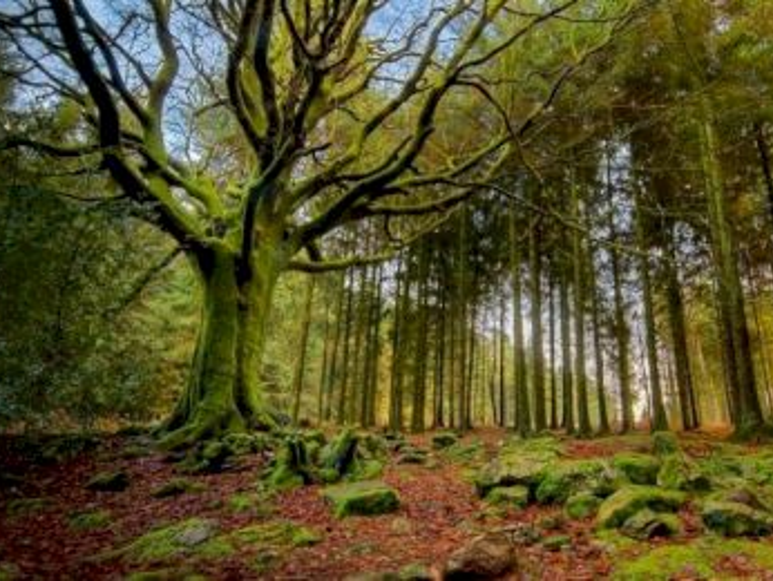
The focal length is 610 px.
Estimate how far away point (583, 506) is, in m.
5.164
